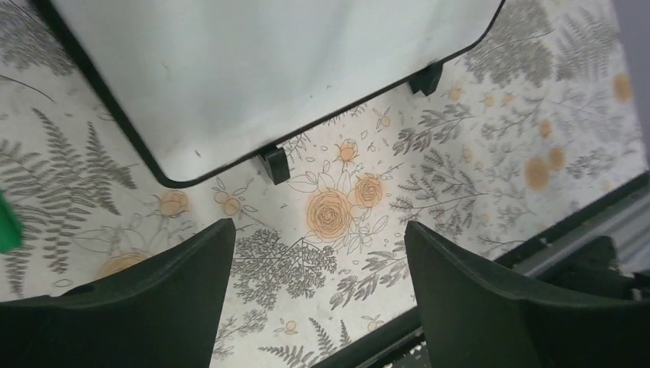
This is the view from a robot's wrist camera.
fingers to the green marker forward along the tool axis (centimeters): 2.1
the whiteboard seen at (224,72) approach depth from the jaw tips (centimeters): 6.1
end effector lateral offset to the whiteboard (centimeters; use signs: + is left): 4.7
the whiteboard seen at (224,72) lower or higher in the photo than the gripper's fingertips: higher
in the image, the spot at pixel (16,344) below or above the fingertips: below
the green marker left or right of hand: left
